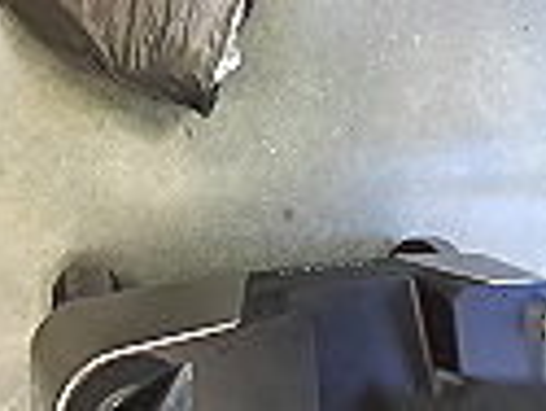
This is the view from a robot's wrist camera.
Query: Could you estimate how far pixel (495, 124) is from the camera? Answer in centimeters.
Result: 97.8
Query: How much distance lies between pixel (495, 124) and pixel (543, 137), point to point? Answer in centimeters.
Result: 19.4
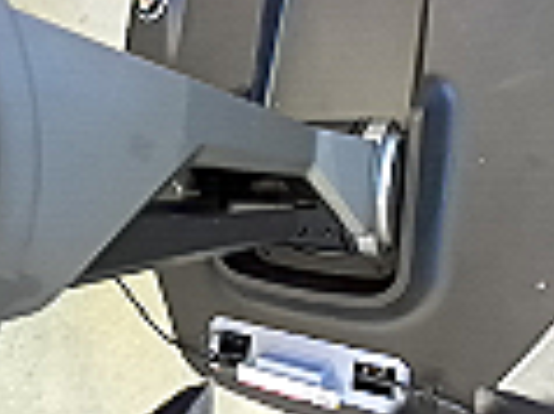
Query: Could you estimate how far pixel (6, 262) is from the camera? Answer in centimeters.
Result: 10.8
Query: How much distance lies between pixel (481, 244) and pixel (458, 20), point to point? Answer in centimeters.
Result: 20.8
